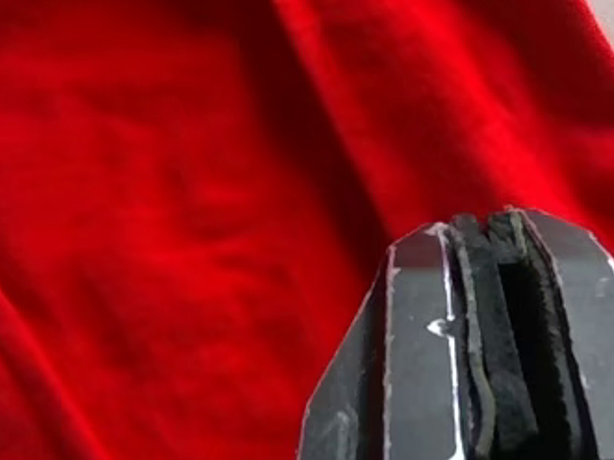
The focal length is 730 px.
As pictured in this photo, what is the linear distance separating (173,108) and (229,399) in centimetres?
6.0

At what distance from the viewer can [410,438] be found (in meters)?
0.059

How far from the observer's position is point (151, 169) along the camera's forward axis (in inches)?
5.76

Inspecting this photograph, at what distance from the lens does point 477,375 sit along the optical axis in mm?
65

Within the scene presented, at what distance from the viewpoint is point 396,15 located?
143 millimetres

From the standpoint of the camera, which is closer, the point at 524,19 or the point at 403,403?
the point at 403,403

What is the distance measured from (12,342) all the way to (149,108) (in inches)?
1.98

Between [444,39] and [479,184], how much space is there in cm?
3.3

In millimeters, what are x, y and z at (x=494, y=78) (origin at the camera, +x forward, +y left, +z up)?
(140, -37, 30)

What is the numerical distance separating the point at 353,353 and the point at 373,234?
65mm

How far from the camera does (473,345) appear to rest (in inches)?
2.66

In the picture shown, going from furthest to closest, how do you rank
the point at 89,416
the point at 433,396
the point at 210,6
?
the point at 210,6 > the point at 89,416 > the point at 433,396

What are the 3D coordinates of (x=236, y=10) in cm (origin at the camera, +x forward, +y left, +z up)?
(15.4, 1.5, 4.7)

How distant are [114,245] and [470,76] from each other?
0.074 metres

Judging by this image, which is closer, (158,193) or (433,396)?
(433,396)

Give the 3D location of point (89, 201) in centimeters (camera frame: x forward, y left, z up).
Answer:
(14.4, 4.0, 0.6)

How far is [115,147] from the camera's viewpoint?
5.88 inches

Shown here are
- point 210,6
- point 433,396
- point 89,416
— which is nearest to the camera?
point 433,396

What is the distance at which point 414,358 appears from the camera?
65mm

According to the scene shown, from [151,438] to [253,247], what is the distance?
0.117ft

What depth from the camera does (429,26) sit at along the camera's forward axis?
5.58 inches

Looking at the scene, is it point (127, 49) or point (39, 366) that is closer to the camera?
point (39, 366)

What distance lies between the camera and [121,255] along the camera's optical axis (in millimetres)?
139
